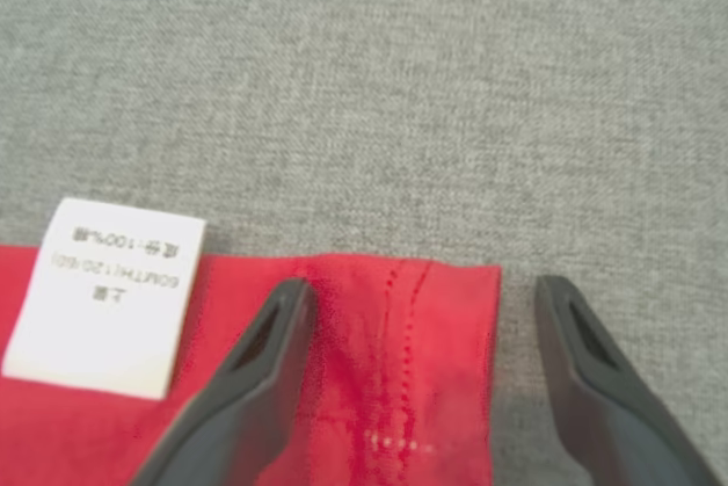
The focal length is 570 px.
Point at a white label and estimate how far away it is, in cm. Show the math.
Pixel: (94, 340)
Edges: (83, 387), (123, 207)
Size in the image = √((123 - 83)² + (387 - 207)²) = 184 px
True size ≈ 3.1 cm
Distance from the camera = focal length × true size / size in the image = 570 × 3.1 / 184 = 9.6 cm
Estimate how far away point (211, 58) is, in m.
0.123
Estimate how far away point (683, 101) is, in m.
0.112
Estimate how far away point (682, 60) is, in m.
0.115
